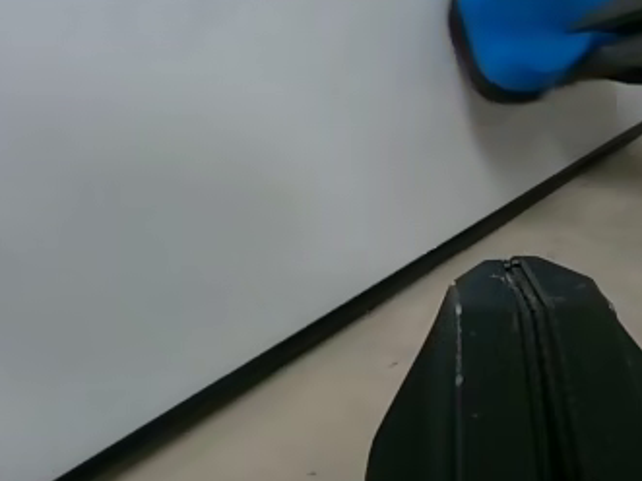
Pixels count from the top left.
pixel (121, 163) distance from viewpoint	5 inches
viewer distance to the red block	not visible
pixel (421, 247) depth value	8 inches
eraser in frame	yes
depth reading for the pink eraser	can't see any pink eraser
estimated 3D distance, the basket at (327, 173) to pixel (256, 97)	not in this picture
